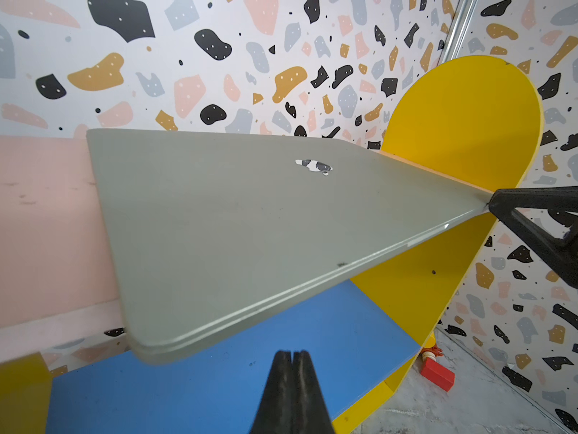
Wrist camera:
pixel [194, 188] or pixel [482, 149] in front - pixel [194, 188]
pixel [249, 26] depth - 32.8 cm
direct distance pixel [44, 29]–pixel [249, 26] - 20.9 cm
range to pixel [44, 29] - 23.9 cm
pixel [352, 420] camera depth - 41.6 cm
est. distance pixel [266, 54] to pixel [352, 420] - 57.4 cm
